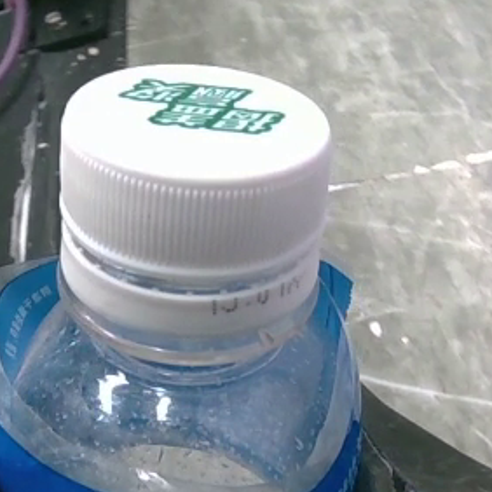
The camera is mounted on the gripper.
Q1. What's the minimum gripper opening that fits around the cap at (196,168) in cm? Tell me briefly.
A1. About 2.7 centimetres.

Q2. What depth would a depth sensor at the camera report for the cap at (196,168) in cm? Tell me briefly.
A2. That's 6.3 centimetres.

